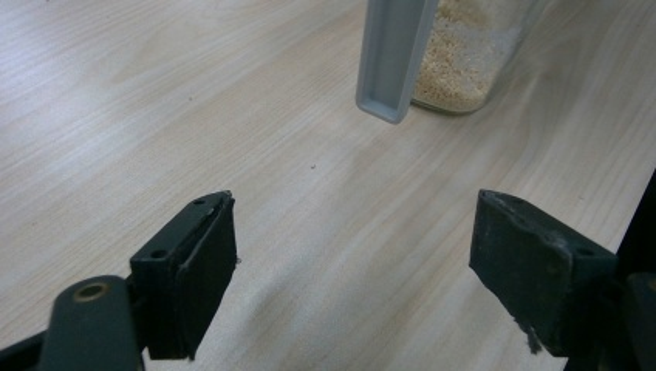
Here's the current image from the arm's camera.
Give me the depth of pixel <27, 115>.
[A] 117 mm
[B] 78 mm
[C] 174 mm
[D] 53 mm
[C] 174 mm
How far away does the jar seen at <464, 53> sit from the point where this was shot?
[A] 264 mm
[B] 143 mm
[B] 143 mm
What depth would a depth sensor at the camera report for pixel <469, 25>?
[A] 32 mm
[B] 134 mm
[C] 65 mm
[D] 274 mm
[B] 134 mm
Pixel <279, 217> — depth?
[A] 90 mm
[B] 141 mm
[B] 141 mm
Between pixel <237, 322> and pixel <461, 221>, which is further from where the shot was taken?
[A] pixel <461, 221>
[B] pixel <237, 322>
[A] pixel <461, 221>
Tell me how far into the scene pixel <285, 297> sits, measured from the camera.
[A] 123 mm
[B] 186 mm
[A] 123 mm
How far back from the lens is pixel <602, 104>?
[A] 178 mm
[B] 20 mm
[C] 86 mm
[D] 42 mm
[A] 178 mm
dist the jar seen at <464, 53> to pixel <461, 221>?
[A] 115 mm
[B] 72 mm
[B] 72 mm
